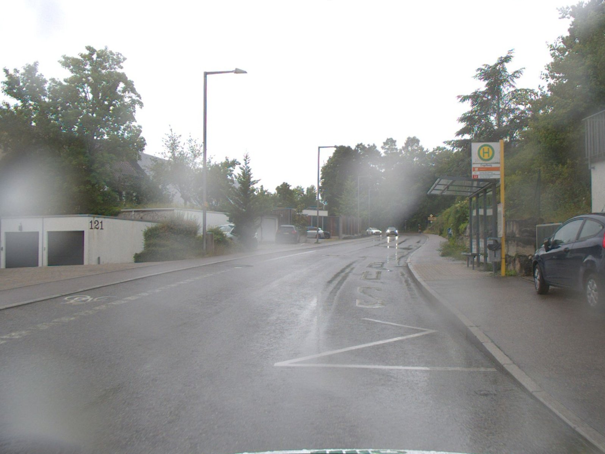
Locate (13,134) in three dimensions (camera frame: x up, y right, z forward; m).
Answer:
(5.30, -17.40, 37.47)

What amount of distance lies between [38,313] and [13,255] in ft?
80.2

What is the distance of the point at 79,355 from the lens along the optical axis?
7.12 m

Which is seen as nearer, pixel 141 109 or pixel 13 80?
pixel 13 80

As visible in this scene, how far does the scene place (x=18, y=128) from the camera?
38373mm

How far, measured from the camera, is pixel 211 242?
2907 centimetres

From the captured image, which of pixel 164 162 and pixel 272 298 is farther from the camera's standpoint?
pixel 164 162

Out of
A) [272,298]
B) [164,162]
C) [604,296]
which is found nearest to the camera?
[604,296]

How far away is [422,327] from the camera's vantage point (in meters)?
9.28

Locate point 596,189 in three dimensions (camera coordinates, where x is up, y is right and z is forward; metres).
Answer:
(0.80, 6.53, 13.33)

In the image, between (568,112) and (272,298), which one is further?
(568,112)

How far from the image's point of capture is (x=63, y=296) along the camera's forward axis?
12.5 metres

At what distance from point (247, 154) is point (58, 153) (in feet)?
45.1

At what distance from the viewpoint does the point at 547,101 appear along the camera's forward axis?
58.5ft

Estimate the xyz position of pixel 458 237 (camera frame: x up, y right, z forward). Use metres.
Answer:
(-0.56, 8.66, 33.62)

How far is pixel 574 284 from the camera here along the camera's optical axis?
973 cm

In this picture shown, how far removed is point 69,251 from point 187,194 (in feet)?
51.3

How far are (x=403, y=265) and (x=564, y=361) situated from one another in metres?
18.1

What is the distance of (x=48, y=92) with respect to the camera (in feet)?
129

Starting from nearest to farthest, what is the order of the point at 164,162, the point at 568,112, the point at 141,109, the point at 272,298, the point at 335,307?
the point at 335,307, the point at 272,298, the point at 568,112, the point at 141,109, the point at 164,162

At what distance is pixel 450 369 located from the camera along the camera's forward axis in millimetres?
6729

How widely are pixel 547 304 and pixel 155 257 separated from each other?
18940 mm

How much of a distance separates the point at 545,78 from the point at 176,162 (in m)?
32.2
